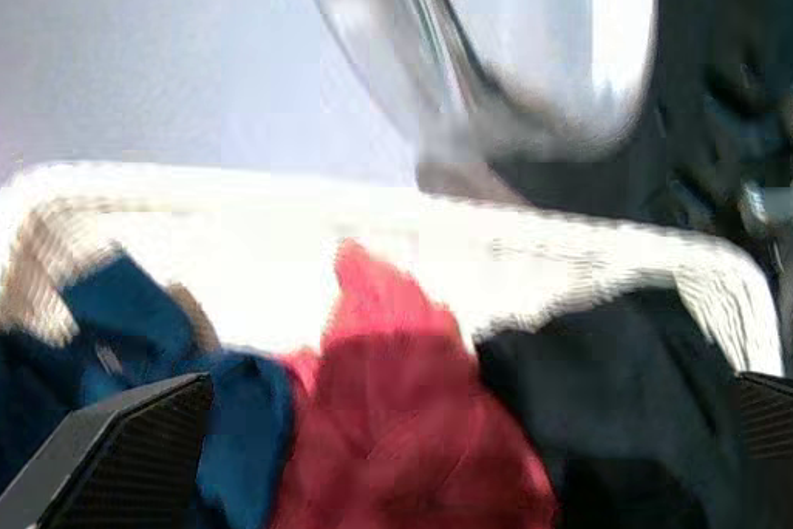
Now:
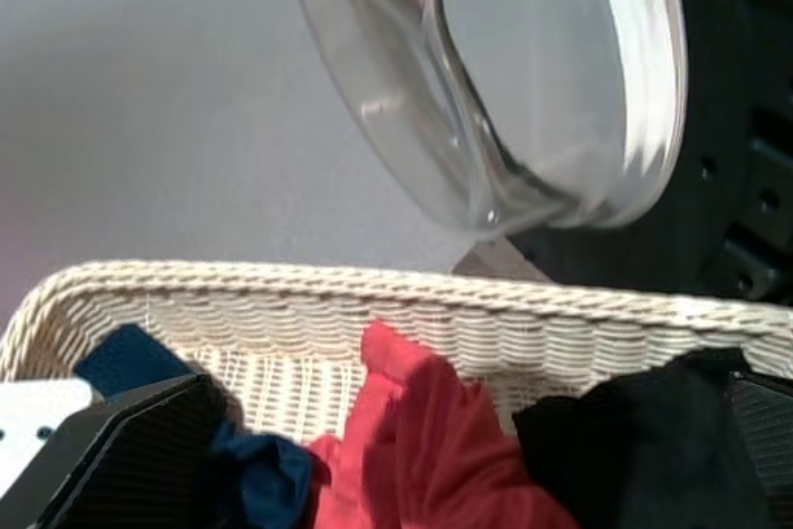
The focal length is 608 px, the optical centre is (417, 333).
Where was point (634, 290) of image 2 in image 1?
[584, 214]
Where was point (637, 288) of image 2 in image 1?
[587, 212]
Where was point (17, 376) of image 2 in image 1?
[10, 290]
